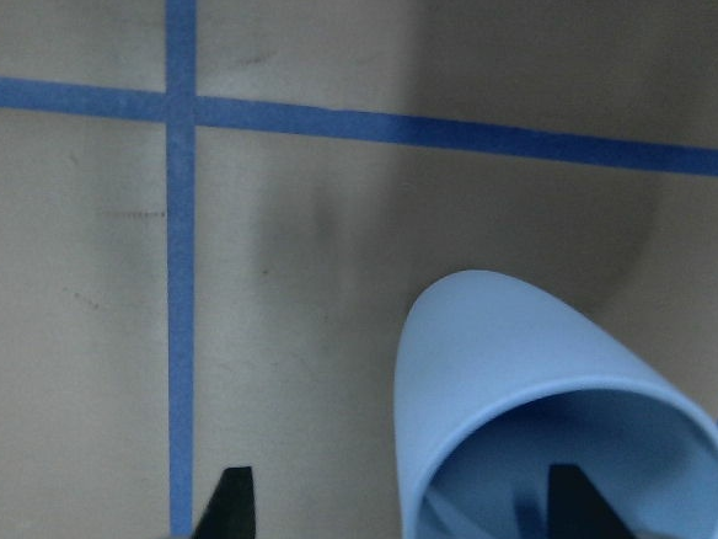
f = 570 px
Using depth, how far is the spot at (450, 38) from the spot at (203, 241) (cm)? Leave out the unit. 11.3
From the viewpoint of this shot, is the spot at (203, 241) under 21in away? yes
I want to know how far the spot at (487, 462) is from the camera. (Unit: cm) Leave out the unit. 20.1
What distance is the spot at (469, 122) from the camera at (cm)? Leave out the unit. 20.1
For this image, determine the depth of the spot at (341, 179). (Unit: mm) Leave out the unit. 206
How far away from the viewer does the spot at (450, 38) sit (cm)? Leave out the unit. 19.1
